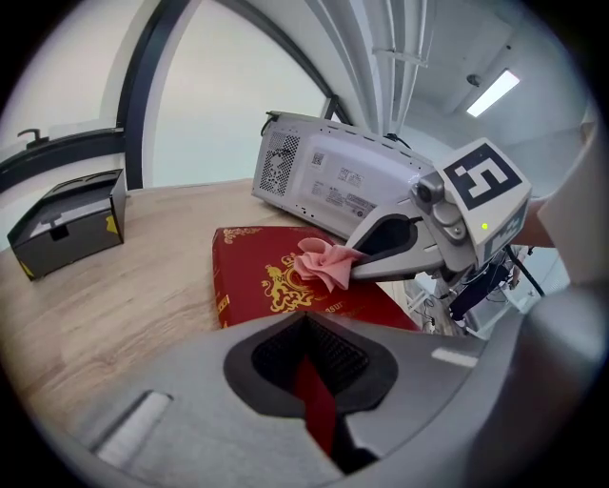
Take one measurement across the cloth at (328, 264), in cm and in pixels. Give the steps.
Real span ≈ 5.6 cm
Opposite edges: (302, 252), (350, 274)
Apparent span = sqrt((350 - 302)^2 + (274 - 252)^2) = 53 px
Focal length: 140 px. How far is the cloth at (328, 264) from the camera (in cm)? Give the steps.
Depth = focal length * real span / apparent span = 140 * 5.6 / 53 = 14.8 cm
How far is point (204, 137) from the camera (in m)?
0.612
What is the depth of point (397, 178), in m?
0.233
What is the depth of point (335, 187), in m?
0.280
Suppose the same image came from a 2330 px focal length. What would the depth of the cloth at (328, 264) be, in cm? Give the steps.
Depth = focal length * real span / apparent span = 2330 * 5.6 / 53 = 246.2 cm
